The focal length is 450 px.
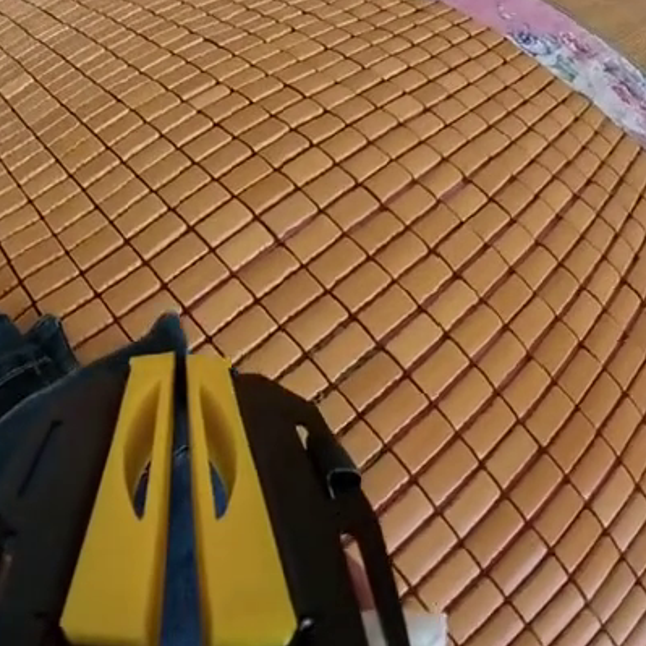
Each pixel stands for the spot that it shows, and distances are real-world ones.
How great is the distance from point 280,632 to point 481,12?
0.662m

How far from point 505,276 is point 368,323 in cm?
11.8

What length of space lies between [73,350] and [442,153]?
1.059 ft

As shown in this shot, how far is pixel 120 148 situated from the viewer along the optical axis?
334 millimetres

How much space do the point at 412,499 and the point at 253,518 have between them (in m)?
0.202

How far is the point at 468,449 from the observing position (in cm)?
27.0

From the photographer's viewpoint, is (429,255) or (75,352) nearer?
(75,352)

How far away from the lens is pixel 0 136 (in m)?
0.336

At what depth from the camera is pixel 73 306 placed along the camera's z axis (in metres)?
0.268

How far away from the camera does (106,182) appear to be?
0.318 metres

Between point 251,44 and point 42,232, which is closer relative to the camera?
point 42,232

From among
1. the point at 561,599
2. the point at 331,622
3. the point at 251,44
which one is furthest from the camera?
the point at 251,44

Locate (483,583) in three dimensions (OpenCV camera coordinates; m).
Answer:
(0.103, 0.146, 0.239)

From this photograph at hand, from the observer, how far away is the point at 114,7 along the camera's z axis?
0.444 meters

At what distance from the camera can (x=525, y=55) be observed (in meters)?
0.471

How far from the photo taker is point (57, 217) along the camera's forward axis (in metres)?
0.301

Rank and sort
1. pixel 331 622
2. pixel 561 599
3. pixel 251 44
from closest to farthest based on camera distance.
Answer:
pixel 331 622
pixel 561 599
pixel 251 44

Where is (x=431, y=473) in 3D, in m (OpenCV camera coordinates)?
(0.067, 0.085, 0.260)

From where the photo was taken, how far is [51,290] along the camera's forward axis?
10.67 inches

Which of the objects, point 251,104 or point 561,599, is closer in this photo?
point 561,599

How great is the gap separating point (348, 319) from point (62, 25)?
49.9cm

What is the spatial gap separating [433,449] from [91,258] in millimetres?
257

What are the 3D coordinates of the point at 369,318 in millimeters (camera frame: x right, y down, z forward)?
(30, -3, 294)
